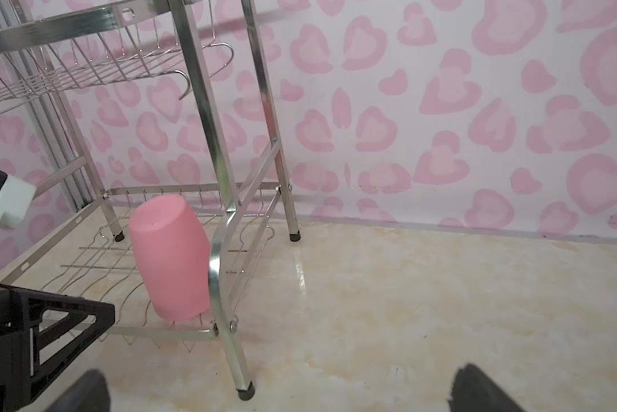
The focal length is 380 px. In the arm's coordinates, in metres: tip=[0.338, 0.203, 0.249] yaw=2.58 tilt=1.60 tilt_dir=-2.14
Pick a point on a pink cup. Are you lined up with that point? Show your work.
Pink cup: at (171, 245)
Spot straight below the gripper: below the picture
Gap right in the picture ≈ -0.117 m
Gap up in the picture ≈ 0.236 m
Picture right, in the arm's axes = (cos(yaw), sin(yaw)) = (cos(2.58), sin(2.58)) = (-0.846, 0.533)
Picture up, in the arm's axes = (-sin(yaw), cos(yaw)) = (-0.533, -0.846)
Move = gap right × picture right + gap up × picture up = -0.117 × (-0.846, 0.533) + 0.236 × (-0.533, -0.846) = (-0.027, -0.262) m
New position = tip + move = (0.338, 0.203) + (-0.027, -0.262) = (0.311, -0.059) m
Distance to move = √((-0.027)² + (-0.262)²) = 0.263 m
Lined up (within 0.02 m)? 0.263 ≥ 0.02, so no
